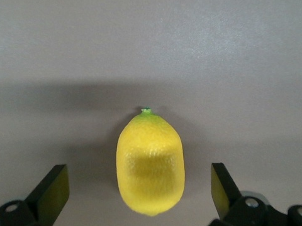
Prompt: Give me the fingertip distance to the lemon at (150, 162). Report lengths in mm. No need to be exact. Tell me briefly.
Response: It's 24 mm.

